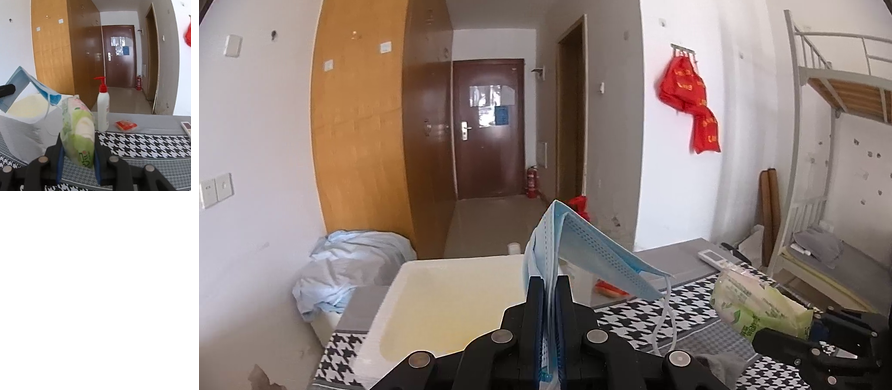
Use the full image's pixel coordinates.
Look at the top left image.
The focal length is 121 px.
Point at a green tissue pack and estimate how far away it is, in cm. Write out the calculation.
Pixel: (79, 128)
Opposite edges: (60, 131), (94, 132)
Apparent size = sqrt((94 - 60)**2 + (132 - 131)**2) = 34 px
Real size ~ 3.0 cm
Distance from the camera = focal length * real size / apparent size = 121 * 3.0 / 34 = 10.7 cm
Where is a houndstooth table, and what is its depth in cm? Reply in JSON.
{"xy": [146, 145], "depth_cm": 33.6}
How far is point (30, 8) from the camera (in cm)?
128.2
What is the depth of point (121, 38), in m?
3.16
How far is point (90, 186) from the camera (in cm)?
23.7
